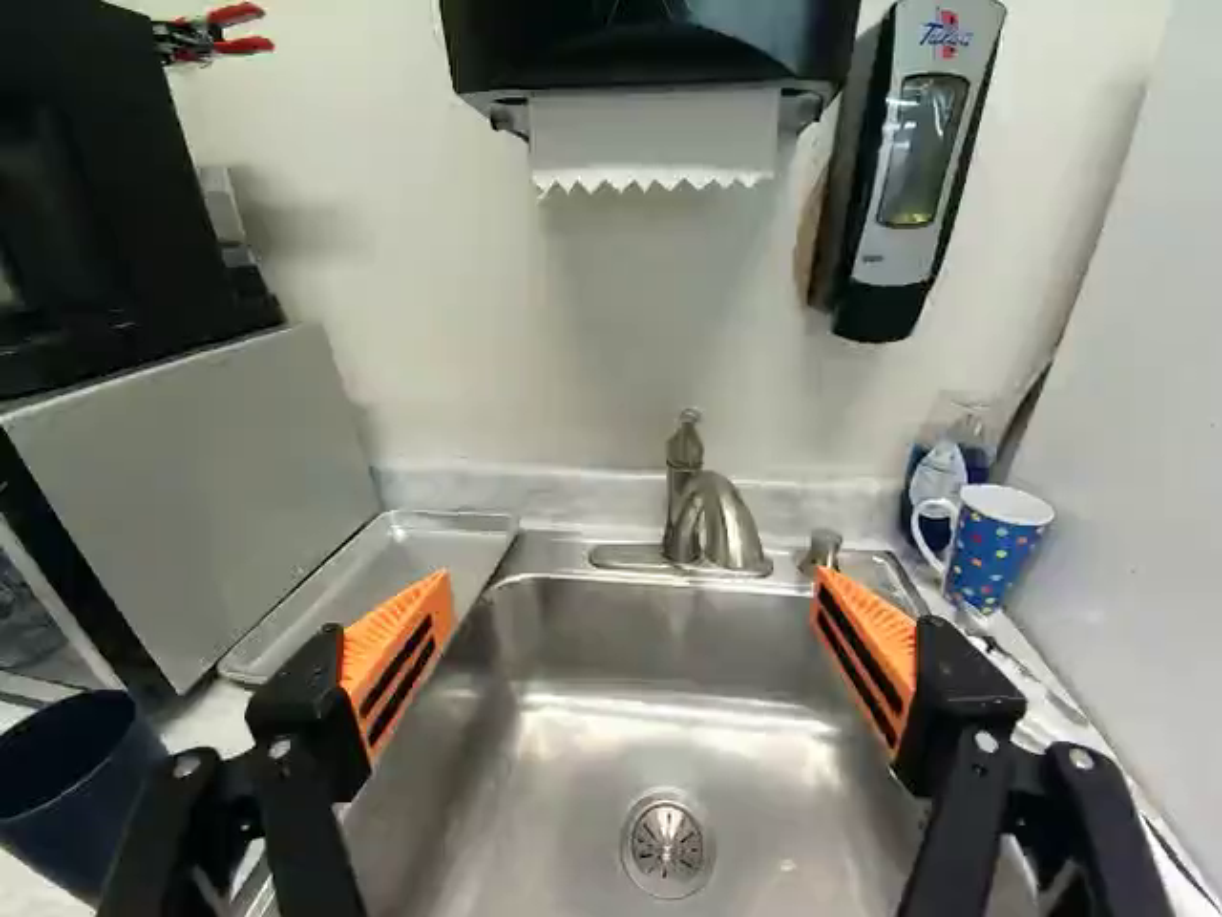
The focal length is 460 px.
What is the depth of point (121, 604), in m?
0.377
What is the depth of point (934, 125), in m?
0.405
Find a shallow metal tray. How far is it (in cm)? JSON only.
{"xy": [401, 545], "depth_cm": 70.9}
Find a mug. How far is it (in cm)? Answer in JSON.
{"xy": [999, 524], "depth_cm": 49.4}
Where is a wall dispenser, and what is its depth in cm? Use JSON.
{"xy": [923, 65], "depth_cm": 38.6}
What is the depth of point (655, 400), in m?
0.660
